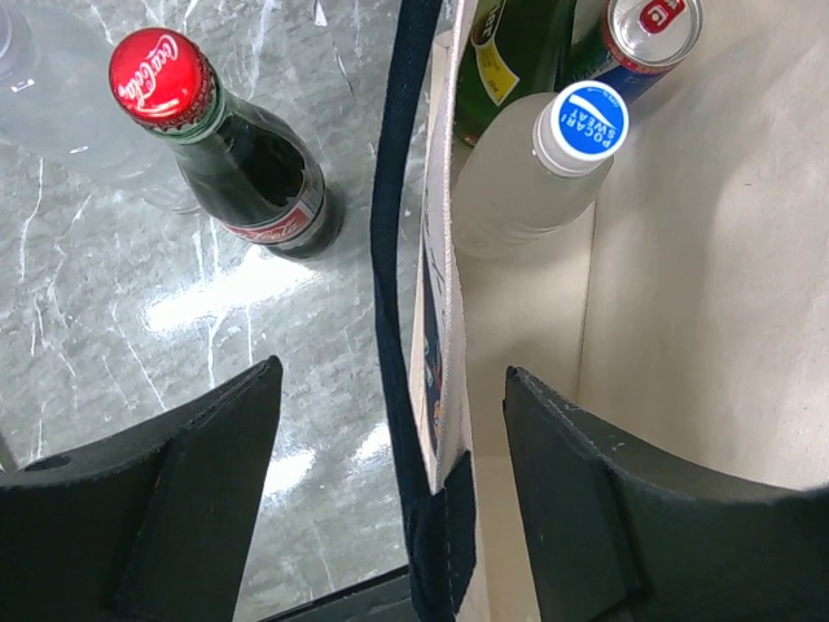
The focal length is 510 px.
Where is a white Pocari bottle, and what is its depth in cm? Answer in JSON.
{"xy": [539, 165], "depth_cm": 19.5}
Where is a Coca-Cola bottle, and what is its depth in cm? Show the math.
Position in the image: (251, 174)
Edges: (185, 179), (263, 109)
Size in the image = √((263 - 185)² + (179 - 109)²) = 105 px
Actual size ≈ 4.2 cm
Depth = focal length · actual size / size in the image = 510 · 4.2 / 105 = 20.4 cm
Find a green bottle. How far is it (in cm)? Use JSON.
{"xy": [513, 58], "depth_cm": 26.3}
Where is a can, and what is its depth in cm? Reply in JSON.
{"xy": [640, 39], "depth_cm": 26.0}
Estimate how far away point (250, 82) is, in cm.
37.9
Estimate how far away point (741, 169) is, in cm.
23.8
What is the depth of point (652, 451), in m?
0.087
